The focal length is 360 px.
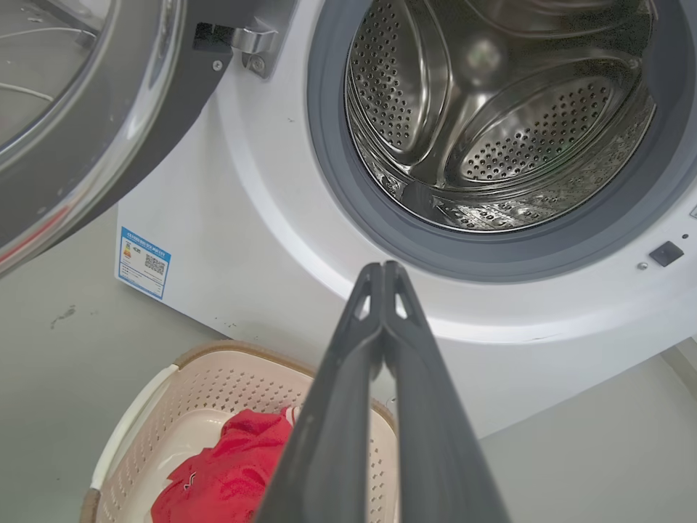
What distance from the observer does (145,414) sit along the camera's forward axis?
361 millimetres

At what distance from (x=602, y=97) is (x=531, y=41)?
0.556 ft

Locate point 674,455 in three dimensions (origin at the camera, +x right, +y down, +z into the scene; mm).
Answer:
(918, 554, 893)

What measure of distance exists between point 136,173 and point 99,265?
0.365 meters

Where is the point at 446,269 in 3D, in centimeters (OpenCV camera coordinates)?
(11.0, 0.9, 39.4)

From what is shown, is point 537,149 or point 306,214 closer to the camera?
point 306,214

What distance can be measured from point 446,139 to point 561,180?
0.238 m

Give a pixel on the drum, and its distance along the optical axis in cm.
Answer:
(502,116), 62.8 cm

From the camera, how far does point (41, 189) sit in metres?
0.187

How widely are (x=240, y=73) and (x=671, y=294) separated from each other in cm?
46.2

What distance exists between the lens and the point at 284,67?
31.4 centimetres

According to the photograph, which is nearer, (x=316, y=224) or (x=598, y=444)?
(x=316, y=224)

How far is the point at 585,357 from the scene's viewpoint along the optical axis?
1.279ft

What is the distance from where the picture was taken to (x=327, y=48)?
29.3 cm

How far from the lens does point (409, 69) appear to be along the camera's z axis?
2.066 feet

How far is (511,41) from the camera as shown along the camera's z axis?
552 millimetres

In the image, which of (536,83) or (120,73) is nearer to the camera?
(120,73)

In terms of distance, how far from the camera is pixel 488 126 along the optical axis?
643 mm

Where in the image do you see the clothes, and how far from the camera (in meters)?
[226, 473], 0.380 meters
